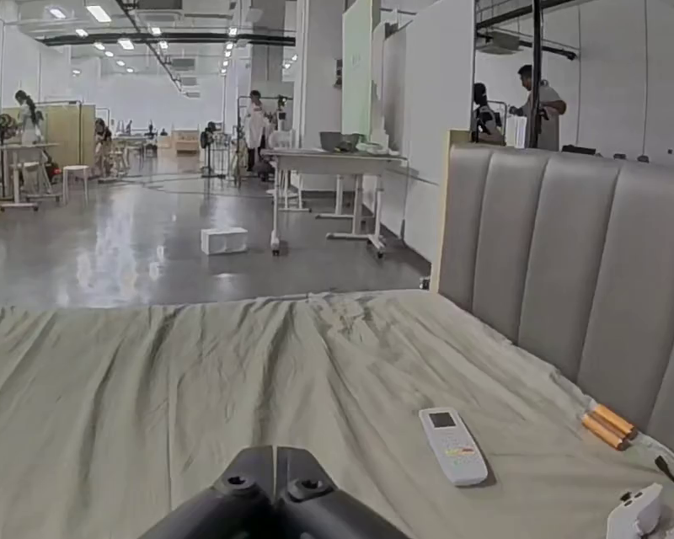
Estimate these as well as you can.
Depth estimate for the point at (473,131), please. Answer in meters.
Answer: 2.5 meters
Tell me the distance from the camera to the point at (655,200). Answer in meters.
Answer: 0.6 meters
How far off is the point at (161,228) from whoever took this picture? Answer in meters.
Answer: 4.1 meters
